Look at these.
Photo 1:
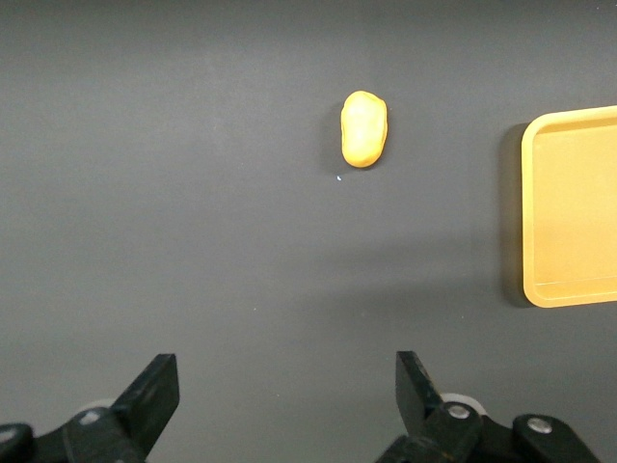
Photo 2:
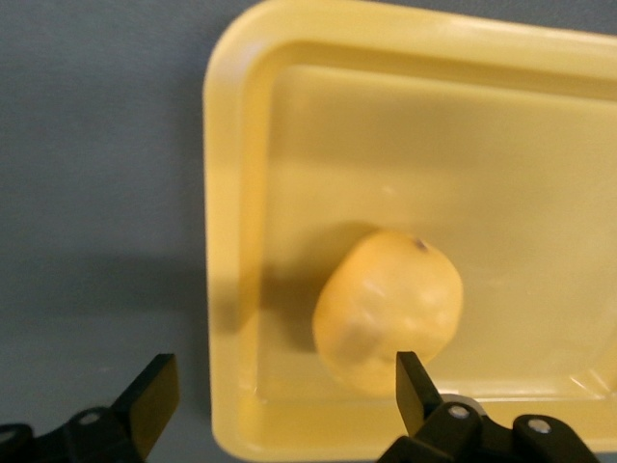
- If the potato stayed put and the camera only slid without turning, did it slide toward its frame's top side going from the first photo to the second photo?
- Yes.
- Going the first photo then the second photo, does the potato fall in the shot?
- Yes.
